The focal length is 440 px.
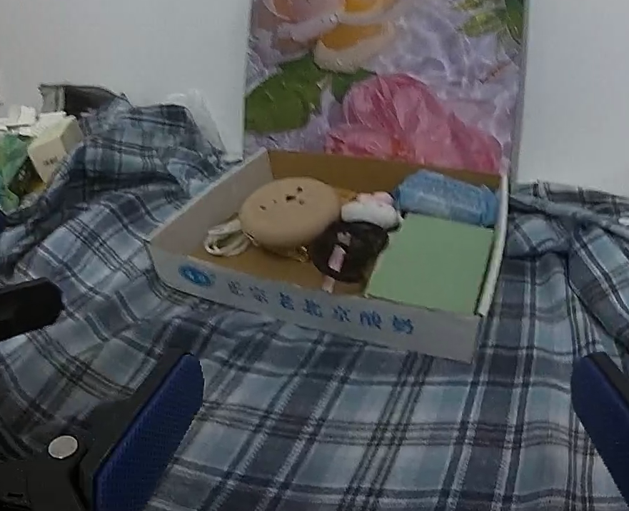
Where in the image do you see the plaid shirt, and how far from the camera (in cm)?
(385, 427), 20.7 cm

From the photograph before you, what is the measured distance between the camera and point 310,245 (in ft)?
1.078

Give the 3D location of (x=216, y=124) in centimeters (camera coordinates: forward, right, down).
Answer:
(57.6, -13.8, -17.6)

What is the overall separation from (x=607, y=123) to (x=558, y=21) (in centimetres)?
11.7

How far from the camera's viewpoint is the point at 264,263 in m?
0.340

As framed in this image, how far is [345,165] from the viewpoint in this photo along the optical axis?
0.402 meters

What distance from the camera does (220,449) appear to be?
20.4 centimetres

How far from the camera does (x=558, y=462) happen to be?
0.166 metres

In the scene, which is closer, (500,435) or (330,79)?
(500,435)

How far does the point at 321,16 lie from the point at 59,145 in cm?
34.8

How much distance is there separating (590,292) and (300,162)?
286 mm

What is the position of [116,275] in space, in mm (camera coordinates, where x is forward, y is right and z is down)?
(343, -168, 19)

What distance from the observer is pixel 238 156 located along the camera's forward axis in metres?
0.585

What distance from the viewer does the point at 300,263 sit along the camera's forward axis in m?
0.334

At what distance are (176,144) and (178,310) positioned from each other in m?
0.277

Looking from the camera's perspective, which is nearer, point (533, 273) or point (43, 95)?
point (533, 273)

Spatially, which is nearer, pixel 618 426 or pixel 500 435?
pixel 618 426

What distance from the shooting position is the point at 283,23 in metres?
0.420
